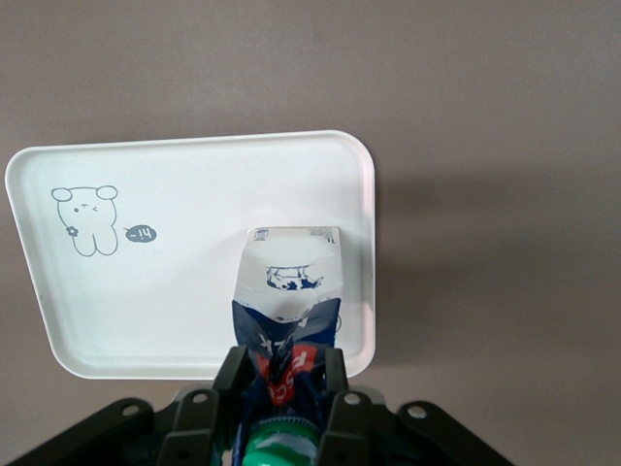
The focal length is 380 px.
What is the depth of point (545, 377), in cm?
34.3
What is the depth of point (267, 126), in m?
0.301
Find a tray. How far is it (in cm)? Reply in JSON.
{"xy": [132, 228], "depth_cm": 33.1}
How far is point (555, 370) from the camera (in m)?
0.340
